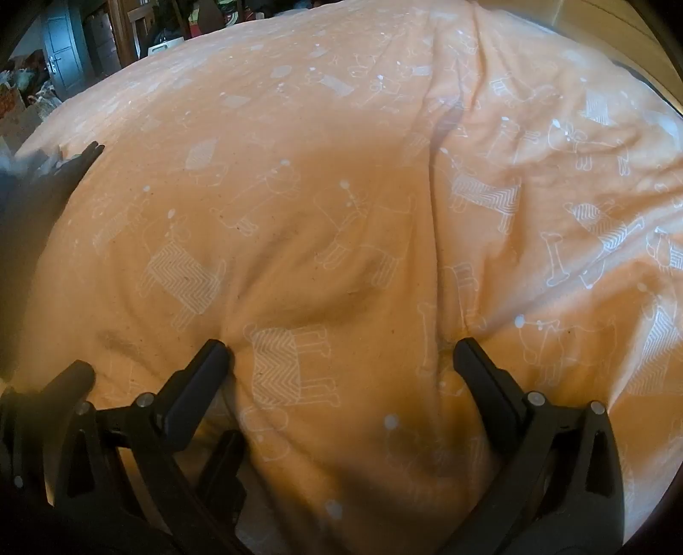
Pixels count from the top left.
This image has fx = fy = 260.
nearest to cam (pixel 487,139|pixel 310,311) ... pixel 310,311
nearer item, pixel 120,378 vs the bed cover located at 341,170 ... pixel 120,378
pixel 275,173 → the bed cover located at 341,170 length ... 3.5 centimetres
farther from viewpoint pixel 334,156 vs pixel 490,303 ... pixel 334,156
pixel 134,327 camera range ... 9.2 centimetres
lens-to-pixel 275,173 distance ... 12.8 centimetres
